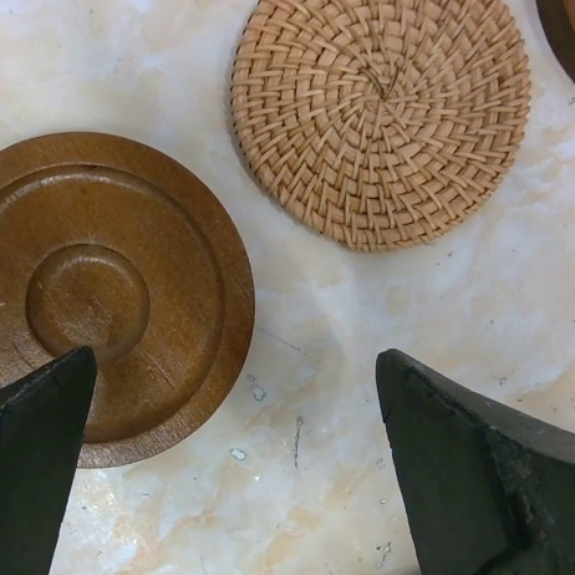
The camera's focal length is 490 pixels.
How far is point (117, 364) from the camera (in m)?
0.16
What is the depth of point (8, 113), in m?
0.16
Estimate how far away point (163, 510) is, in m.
0.18
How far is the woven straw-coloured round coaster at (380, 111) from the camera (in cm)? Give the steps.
Actual size: about 9.6 cm
Opposite edges: (235, 125), (524, 125)
Size in pixels = 524 - 235 = 289 px
Distance from the camera = focal length * actual size / size in pixels = 490 * 9.6 / 289 = 16.3 cm
